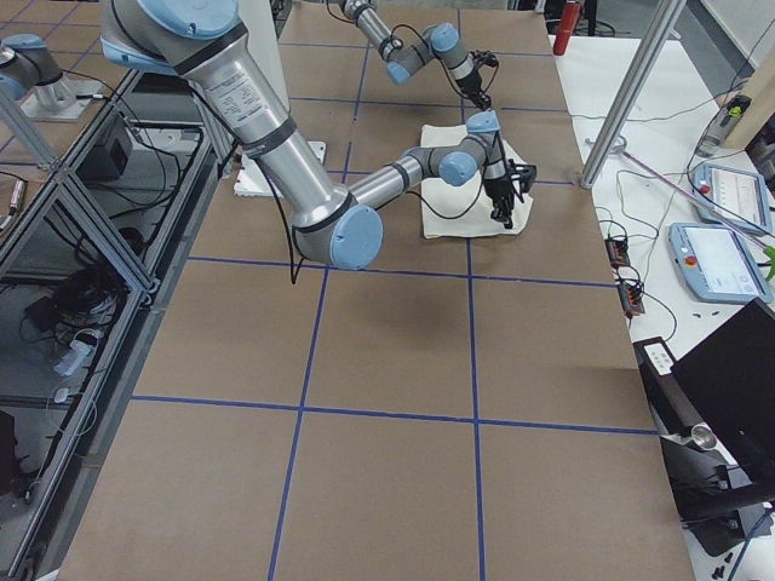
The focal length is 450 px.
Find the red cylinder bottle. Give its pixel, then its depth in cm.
(569, 19), 198.3 cm
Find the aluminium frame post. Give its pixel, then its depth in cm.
(662, 22), 101.6 cm
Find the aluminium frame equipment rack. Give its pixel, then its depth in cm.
(96, 243), 181.7 cm
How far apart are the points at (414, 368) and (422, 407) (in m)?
0.10
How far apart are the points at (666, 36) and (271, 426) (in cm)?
127.1
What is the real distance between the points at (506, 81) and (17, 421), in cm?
235.5
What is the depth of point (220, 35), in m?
0.57
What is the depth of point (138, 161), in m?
2.62
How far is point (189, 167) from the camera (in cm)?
258.2
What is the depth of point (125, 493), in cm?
92.6
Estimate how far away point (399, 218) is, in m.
1.37
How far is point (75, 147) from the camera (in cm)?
162.1
